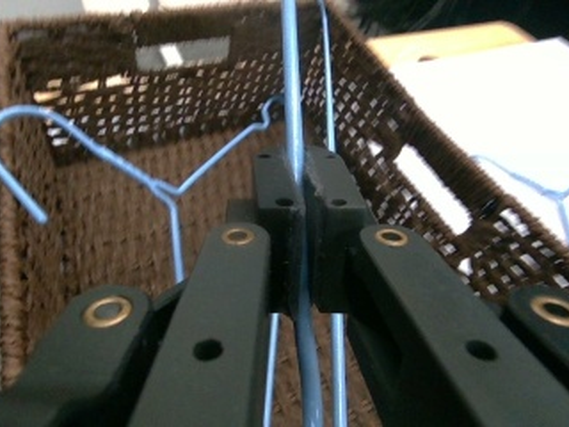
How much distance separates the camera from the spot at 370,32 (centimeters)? 192 centimeters.
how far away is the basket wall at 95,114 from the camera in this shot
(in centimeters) 32 centimeters.
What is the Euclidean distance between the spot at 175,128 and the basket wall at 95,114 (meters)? 0.07 meters.
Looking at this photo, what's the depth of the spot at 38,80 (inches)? 11 inches.
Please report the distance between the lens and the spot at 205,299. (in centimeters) 6 centimeters.
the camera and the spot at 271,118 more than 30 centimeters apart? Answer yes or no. Yes.
